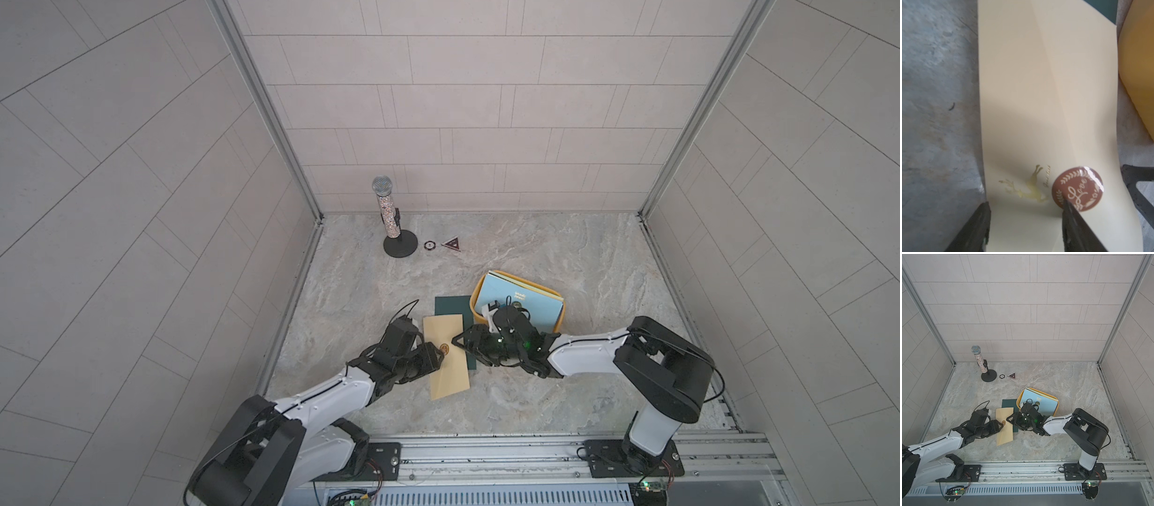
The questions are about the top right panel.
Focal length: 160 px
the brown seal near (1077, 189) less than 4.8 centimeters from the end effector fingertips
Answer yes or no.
yes
